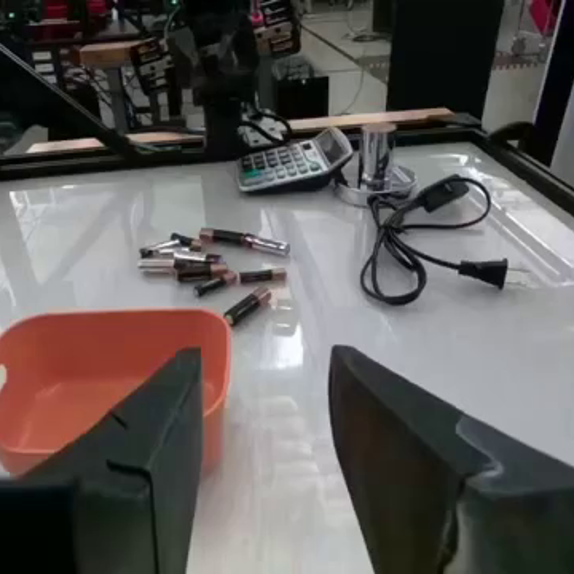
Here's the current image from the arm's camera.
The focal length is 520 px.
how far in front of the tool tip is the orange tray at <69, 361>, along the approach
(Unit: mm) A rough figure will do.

231 millimetres.

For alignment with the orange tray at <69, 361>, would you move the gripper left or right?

Left.

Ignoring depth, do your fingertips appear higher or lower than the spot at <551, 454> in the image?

Higher.

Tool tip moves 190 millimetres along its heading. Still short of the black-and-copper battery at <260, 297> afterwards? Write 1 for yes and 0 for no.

1

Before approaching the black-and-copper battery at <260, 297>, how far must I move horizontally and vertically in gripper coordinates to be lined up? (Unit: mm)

Right 19 millimetres, then down 106 millimetres.

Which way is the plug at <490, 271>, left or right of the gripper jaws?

Right.

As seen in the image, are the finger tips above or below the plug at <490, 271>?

Below.

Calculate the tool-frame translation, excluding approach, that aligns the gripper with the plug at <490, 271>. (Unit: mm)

Right 209 millimetres, then down 83 millimetres.

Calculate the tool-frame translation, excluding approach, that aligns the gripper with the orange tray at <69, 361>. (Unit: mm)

Left 121 millimetres, then down 123 millimetres.

